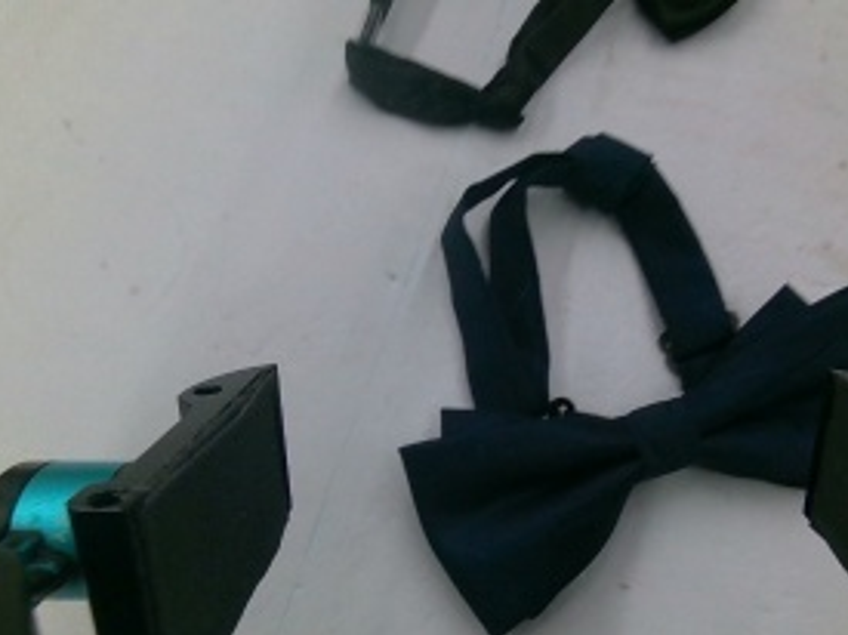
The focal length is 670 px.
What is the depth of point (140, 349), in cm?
18.2
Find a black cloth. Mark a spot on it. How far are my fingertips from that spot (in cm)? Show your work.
Where the fingertips would meet: pixel (538, 413), depth ≈ 11.4 cm
Black cloth: pixel (528, 470), depth ≈ 15.9 cm
Ahead = object depth - fingertip depth = 15.9 - 11.4 = 4.5 cm
Right of the fingertips ≈ 0.2 cm
Down from the fingertips ≈ 1.6 cm
Distance = sqrt(ahead^2 + right^2 + down^2) = sqrt(4.5^2 + 0.2^2 + 1.6^2) = 4.8 cm
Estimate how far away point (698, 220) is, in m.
0.200
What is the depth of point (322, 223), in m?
0.196
